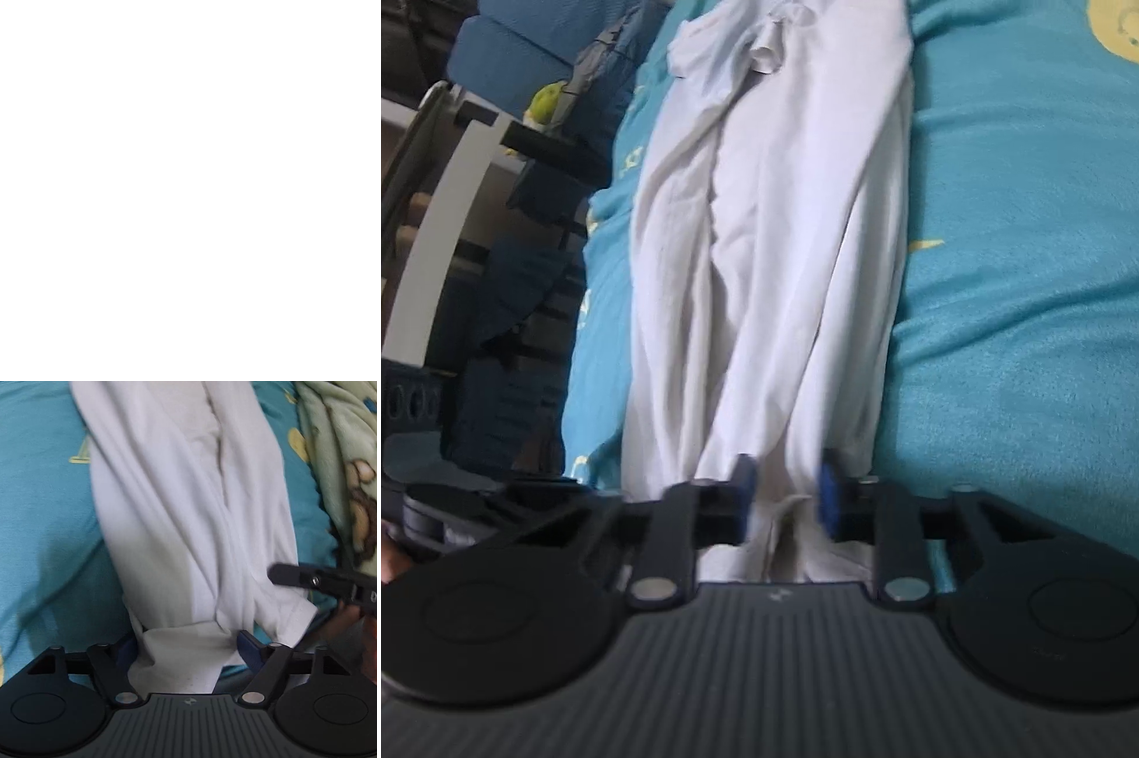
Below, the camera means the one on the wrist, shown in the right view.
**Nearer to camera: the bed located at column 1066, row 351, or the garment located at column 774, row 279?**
Should be the bed.

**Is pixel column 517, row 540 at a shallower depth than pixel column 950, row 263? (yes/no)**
Yes

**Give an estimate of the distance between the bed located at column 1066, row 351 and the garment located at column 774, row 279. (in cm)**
Best guess: 12.8cm.

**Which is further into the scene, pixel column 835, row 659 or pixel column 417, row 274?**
The more distant is pixel column 417, row 274.

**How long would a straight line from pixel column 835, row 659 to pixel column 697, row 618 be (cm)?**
They're about 1.9cm apart.

